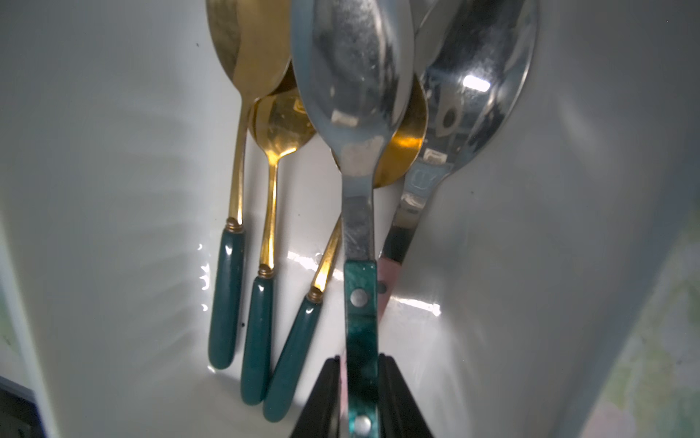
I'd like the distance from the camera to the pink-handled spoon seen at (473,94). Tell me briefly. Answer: Roughly 9.6 centimeters.
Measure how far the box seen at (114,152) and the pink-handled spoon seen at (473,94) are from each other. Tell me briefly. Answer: About 13.5 centimeters, straight-line.
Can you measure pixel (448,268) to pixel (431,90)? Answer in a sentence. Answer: My estimate is 7.5 centimeters.
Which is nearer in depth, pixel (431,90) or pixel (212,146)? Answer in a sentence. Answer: Pixel (431,90) sits closer.
